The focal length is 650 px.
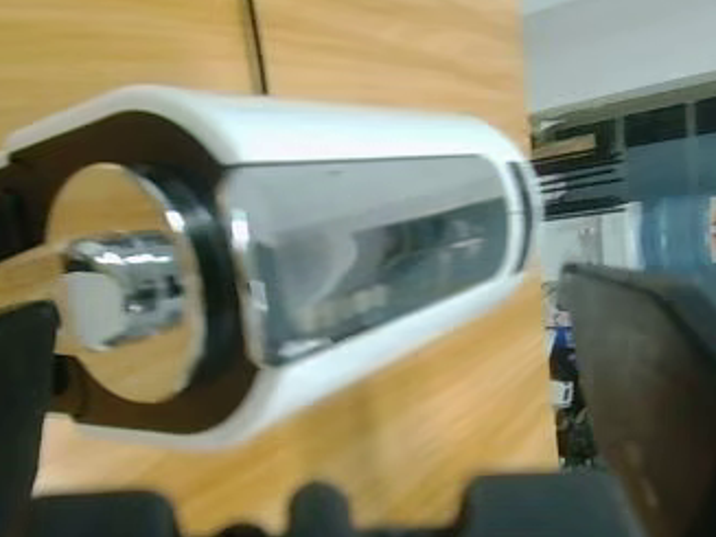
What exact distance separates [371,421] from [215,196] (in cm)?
46.8

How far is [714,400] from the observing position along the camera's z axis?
0.08 metres

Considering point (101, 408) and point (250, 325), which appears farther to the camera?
point (101, 408)

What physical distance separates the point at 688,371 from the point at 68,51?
0.36m

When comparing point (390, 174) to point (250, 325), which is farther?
point (390, 174)

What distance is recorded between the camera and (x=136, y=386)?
0.18 meters

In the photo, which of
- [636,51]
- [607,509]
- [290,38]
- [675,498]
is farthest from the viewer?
[636,51]

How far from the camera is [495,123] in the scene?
904mm

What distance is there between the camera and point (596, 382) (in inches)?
4.20

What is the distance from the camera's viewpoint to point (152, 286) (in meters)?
0.16

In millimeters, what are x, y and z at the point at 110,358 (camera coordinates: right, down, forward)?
(-67, 24, 168)

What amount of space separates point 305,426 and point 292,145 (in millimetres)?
370

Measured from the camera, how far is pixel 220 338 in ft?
0.54

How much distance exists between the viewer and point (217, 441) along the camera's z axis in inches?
7.08

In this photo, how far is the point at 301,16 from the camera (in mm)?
547

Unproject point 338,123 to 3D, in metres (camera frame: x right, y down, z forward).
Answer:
(-0.007, -0.044, 0.208)

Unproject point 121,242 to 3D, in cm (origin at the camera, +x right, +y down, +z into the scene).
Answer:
(-5.8, -0.7, 15.7)

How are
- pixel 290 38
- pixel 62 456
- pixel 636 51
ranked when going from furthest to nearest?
pixel 636 51
pixel 290 38
pixel 62 456

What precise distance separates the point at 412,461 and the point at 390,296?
502 millimetres

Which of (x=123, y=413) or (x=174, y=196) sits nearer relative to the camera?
(x=174, y=196)

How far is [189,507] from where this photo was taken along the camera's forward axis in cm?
40.1

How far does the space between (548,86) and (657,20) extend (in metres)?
0.37
